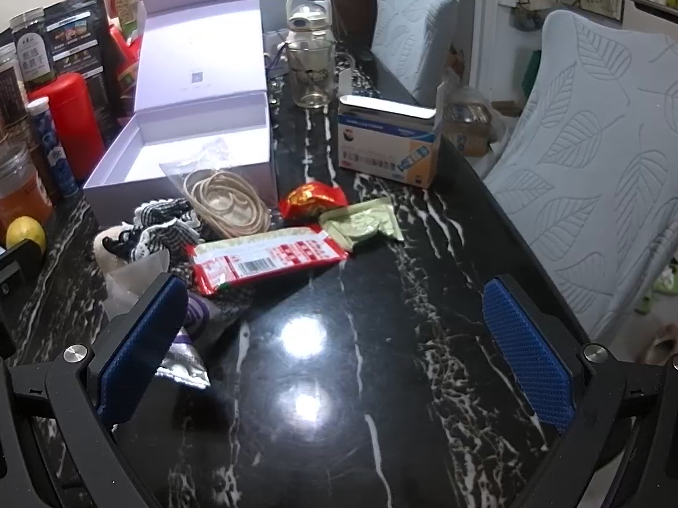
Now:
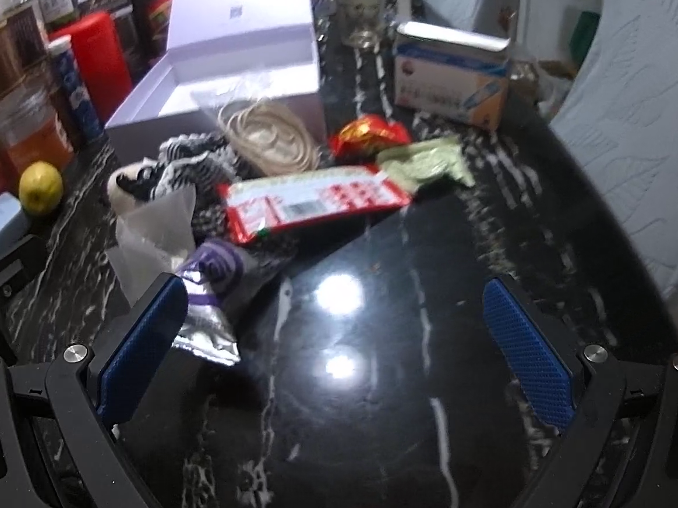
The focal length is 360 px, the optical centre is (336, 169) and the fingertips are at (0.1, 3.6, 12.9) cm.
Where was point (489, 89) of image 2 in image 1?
[420, 153]
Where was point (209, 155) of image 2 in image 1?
[178, 220]
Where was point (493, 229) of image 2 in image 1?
[418, 277]
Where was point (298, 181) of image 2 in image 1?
[252, 241]
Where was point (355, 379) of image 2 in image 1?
[303, 401]
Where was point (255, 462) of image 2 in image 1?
[226, 468]
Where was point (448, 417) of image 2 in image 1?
[379, 429]
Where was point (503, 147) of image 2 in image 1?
[433, 203]
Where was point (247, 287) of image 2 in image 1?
[212, 330]
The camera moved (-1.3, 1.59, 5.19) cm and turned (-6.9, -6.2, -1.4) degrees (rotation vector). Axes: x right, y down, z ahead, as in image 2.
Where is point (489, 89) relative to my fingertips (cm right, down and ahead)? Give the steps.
Match in image 1: (420, 153)
Lens distortion: too large to triangulate
Estimated depth ≈ 31.7 cm
Right of the camera ≈ 14.7 cm
Down from the camera ≈ -7.7 cm
Offset = (right, down, depth) - fingertips = (14.7, -7.7, 31.7) - (0.1, 3.6, 12.9) = (14.6, -11.3, 18.8) cm
Would the fingertips close on that exact spot? no
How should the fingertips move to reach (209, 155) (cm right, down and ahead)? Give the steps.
Match in image 1: (178, 220)
Lens distortion: too large to triangulate
Estimated depth ≈ 24.8 cm
Right of the camera ≈ -9.1 cm
Down from the camera ≈ -1.1 cm
Offset = (right, down, depth) - fingertips = (-9.1, -1.1, 24.8) - (0.1, 3.6, 12.9) = (-9.2, -4.7, 11.9) cm
Would the fingertips close on that exact spot? no
